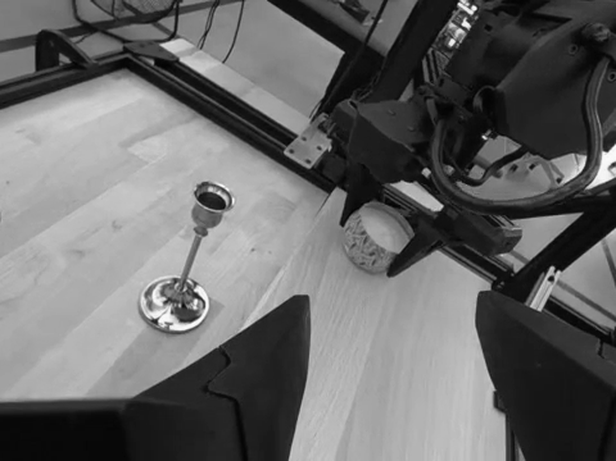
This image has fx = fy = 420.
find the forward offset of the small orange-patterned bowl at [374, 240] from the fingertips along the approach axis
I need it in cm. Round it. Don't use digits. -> twenty-three centimetres
